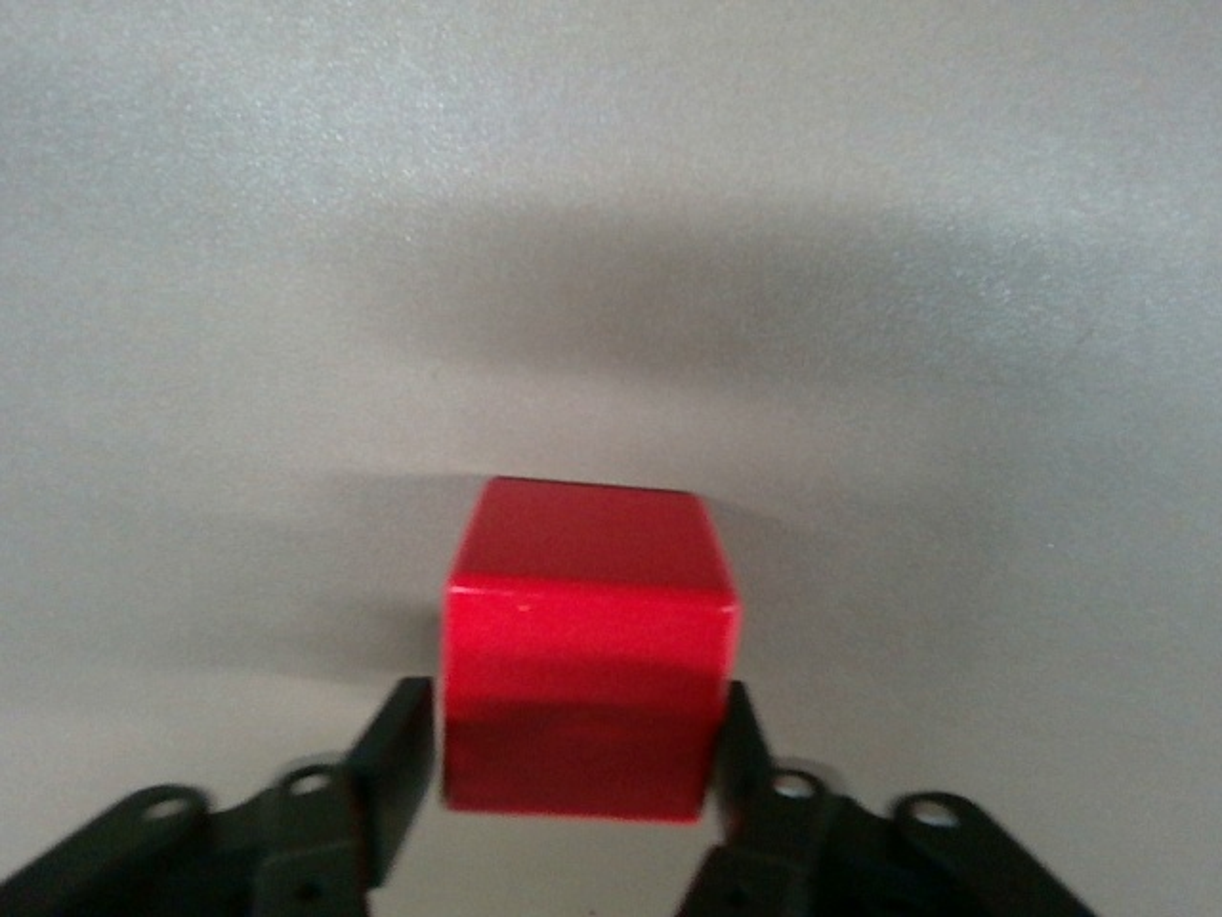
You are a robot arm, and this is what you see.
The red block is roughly 4.9 cm across.
